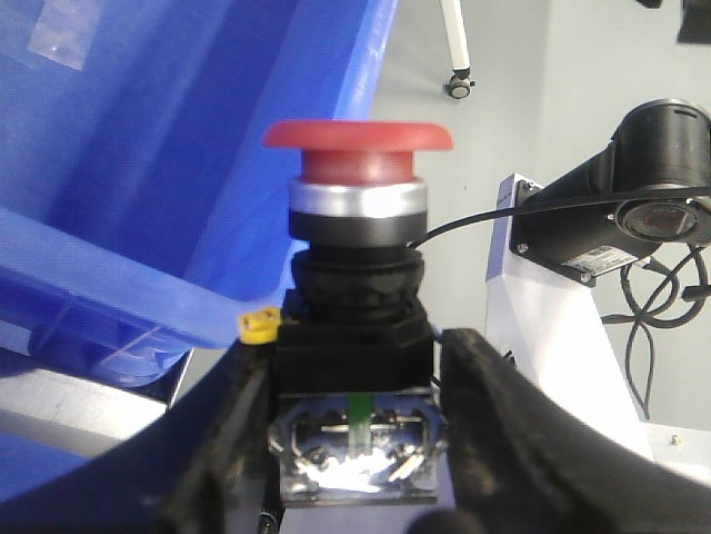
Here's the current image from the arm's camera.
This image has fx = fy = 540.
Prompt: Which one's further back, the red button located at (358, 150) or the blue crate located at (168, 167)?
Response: the blue crate

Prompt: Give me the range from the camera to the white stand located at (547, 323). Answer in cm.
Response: about 48.6 centimetres

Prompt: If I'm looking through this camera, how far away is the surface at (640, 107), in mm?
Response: about 412 millimetres

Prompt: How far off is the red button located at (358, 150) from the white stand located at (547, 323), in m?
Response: about 0.433 metres

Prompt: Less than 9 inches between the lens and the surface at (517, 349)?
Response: no

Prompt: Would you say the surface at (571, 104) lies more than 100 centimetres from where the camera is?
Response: yes

